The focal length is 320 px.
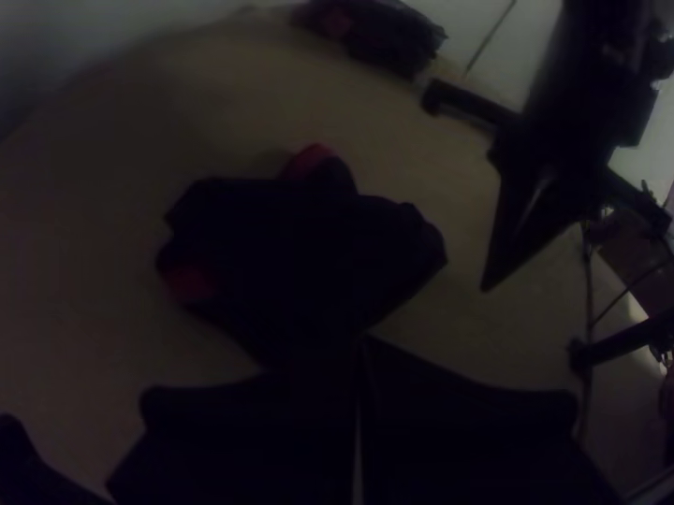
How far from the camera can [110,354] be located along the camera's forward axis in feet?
0.58

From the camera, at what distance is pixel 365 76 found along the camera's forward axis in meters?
0.46

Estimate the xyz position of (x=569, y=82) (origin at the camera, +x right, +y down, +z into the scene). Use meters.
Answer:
(0.102, -0.077, 0.101)

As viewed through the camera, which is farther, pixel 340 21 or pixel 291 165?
pixel 340 21

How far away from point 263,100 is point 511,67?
1.24 m

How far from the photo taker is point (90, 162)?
240mm

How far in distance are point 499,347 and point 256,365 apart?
22.3 cm

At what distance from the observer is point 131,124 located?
277 millimetres

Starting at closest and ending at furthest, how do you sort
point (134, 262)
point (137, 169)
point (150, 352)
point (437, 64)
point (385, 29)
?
point (150, 352) < point (134, 262) < point (137, 169) < point (385, 29) < point (437, 64)

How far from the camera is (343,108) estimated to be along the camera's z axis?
391 mm

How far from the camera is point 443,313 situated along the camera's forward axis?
276 mm

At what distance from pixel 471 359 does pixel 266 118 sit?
1.074 feet

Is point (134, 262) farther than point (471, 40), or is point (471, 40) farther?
point (471, 40)

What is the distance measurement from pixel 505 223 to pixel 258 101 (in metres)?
0.32

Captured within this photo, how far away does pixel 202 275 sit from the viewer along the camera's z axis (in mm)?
199

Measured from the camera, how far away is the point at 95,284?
194 millimetres

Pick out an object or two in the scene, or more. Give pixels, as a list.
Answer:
- t-shirt (295,233)

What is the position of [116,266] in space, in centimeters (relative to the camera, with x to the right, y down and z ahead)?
(-17.0, 1.0, 20.7)
